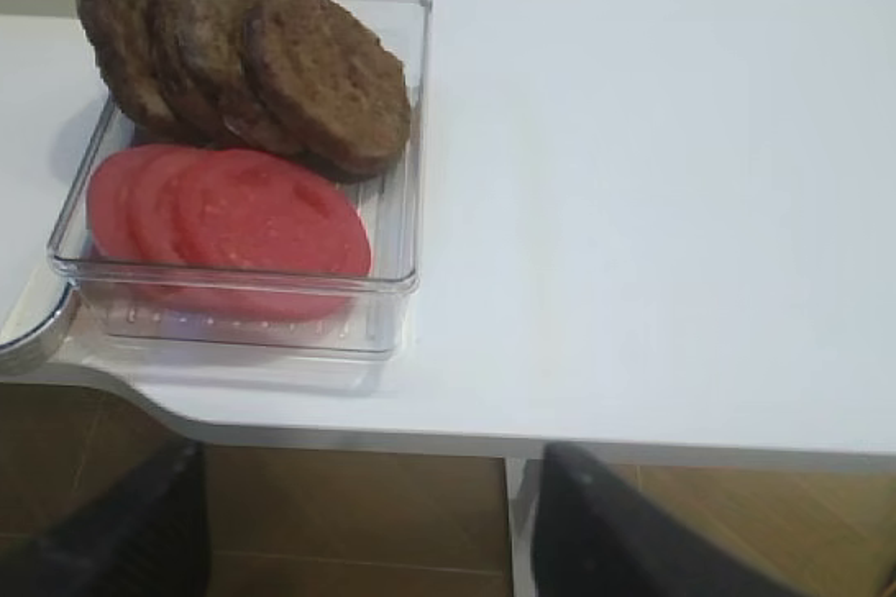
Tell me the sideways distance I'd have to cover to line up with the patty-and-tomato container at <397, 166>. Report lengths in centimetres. 1.3 right
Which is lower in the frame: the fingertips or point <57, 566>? point <57, 566>
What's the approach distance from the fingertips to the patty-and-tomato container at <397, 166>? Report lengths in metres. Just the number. 0.278
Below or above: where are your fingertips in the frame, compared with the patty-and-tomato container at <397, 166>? below
